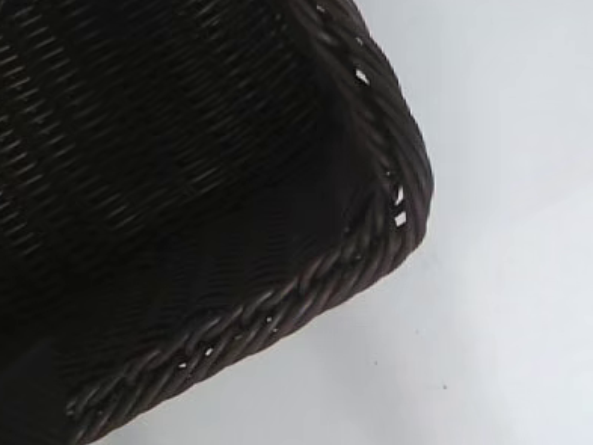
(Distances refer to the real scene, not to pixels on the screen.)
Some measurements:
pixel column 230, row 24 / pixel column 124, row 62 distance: 45 mm
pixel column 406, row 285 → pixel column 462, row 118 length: 69 mm
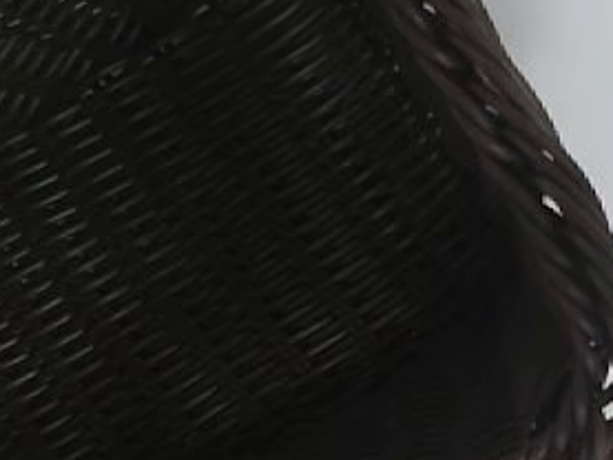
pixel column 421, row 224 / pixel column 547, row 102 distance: 46 mm
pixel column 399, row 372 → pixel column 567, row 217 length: 112 mm
